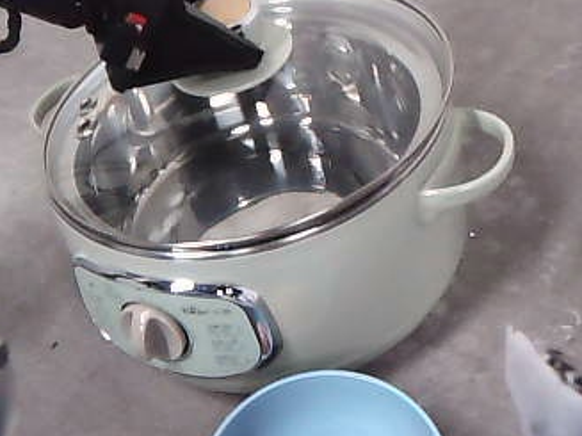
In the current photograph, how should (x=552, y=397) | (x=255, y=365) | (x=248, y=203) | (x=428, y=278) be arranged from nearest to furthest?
1. (x=552, y=397)
2. (x=255, y=365)
3. (x=428, y=278)
4. (x=248, y=203)

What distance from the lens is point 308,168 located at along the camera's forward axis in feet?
1.86

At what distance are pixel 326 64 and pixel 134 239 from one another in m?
0.19

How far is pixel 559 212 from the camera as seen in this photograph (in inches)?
21.32

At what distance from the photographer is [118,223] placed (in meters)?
0.48

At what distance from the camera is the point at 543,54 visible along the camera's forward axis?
667mm

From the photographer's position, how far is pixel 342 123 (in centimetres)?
54.2

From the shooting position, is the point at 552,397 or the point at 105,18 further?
the point at 105,18

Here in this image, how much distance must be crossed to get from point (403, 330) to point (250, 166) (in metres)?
0.17

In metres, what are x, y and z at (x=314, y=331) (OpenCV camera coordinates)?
(0.012, 0.060, 0.421)

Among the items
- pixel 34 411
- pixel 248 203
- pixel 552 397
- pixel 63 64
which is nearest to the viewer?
pixel 552 397

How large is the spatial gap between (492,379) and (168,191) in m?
0.24

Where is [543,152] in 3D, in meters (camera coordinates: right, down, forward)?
(0.182, -0.048, 0.585)

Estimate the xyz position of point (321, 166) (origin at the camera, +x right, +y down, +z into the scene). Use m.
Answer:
(0.021, -0.036, 0.565)

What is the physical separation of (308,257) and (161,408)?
0.536 feet

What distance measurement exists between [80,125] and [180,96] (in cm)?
6.8

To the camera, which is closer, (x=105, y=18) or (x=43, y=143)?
(x=105, y=18)

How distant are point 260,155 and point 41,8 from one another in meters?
0.21

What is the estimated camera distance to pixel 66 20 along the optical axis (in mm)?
397

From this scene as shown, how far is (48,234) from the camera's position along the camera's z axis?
0.62 meters

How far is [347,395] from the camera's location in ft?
1.37

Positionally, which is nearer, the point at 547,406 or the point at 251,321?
the point at 547,406

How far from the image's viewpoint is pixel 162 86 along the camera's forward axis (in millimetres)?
494
